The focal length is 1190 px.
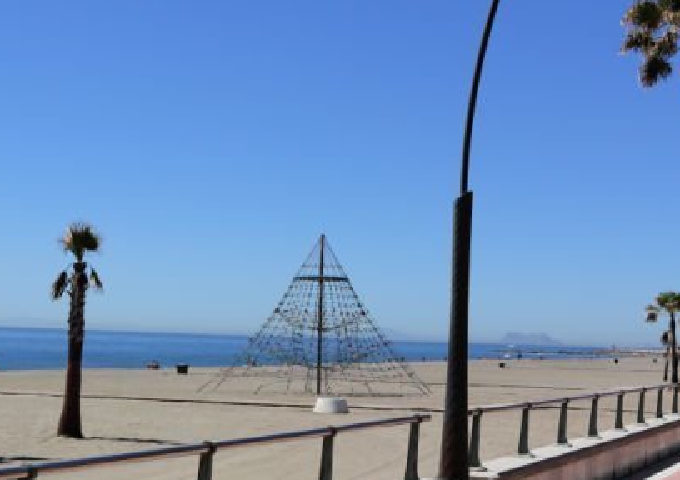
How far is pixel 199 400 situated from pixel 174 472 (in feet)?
85.1

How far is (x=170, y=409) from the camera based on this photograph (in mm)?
38456

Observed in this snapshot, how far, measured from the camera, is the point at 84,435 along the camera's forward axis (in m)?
29.2

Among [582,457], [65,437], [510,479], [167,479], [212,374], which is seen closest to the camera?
[510,479]

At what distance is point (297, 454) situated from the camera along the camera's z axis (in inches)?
821

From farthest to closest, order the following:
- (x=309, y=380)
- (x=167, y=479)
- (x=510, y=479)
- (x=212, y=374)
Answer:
(x=212, y=374) > (x=309, y=380) > (x=167, y=479) > (x=510, y=479)

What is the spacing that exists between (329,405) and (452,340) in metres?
25.1

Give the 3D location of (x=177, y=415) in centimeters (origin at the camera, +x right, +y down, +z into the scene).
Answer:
(-481, 523, 3563)

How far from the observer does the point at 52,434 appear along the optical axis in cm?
2968

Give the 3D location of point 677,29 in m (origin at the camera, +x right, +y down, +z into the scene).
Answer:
(8.98, -5.61, 31.08)

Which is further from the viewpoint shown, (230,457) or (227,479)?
(230,457)

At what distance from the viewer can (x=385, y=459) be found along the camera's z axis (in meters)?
17.7

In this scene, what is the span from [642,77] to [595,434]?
18.2 m

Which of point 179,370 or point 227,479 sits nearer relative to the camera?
point 227,479

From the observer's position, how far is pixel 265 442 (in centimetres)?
764

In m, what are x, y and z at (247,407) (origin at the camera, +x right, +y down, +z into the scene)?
(-3.10, 5.65, 40.27)

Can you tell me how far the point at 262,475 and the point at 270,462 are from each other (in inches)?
242

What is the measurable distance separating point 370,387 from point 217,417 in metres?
20.3

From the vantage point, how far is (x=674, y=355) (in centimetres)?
5899

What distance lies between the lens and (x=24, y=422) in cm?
3297

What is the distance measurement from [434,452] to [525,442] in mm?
11082

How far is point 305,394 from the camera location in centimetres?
4951

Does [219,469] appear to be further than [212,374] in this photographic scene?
No
